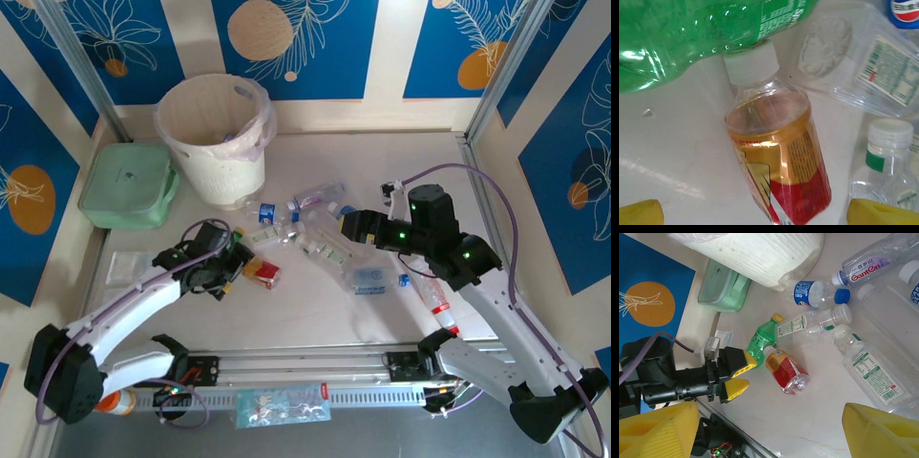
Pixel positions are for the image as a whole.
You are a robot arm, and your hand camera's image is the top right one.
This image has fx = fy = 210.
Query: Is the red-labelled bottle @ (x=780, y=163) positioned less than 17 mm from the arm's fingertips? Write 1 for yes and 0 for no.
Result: 0
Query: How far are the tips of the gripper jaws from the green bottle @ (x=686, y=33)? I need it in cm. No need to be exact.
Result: Around 8 cm.
